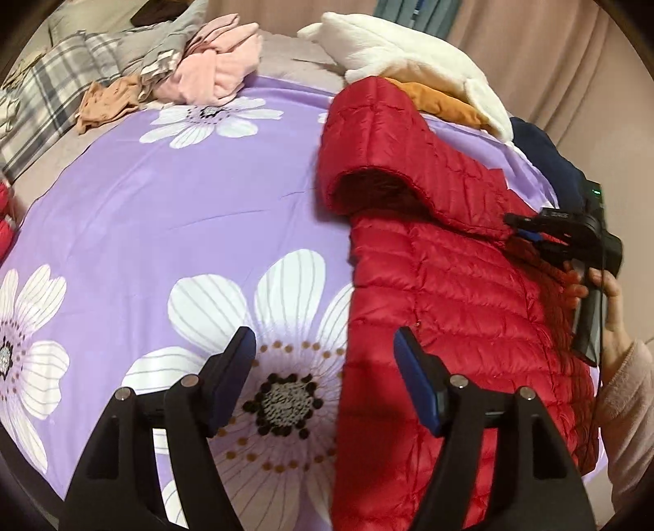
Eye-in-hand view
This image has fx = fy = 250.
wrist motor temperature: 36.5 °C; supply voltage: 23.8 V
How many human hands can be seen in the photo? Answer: One
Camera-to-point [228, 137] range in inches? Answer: 12.6 in
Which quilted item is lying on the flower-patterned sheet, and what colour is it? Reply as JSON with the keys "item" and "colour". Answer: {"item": "puffer jacket or vest", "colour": "red"}
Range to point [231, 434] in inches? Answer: 4.9 in
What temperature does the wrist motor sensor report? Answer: 36.5 °C
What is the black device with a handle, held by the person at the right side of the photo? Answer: A hand-held gripper
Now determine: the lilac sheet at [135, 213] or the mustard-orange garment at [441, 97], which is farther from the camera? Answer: the mustard-orange garment
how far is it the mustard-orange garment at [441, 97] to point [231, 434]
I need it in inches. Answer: 24.3 in
